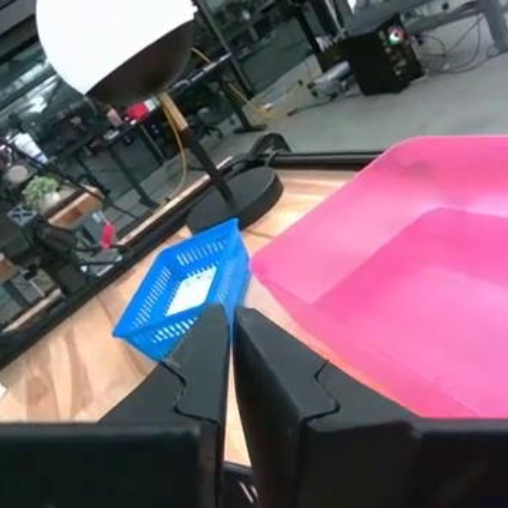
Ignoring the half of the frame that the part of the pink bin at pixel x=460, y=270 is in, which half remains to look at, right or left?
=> left
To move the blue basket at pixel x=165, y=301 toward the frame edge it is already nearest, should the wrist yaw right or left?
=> right
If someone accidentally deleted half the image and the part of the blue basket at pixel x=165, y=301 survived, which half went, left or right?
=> right
